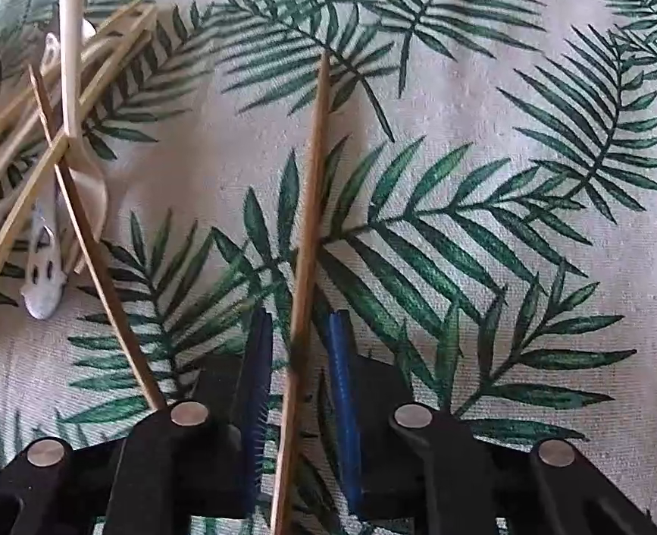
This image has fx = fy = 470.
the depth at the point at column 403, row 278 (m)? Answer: Looks like 0.143 m.
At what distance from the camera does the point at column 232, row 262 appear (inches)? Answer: Roughly 5.9 in from the viewpoint.
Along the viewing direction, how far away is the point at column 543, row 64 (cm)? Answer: The depth is 17.5 cm.
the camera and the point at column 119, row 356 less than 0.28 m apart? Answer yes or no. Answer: Yes
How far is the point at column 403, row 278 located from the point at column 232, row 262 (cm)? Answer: Roughly 5.5 cm in a straight line.
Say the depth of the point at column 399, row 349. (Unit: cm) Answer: It's about 13.4 cm away.
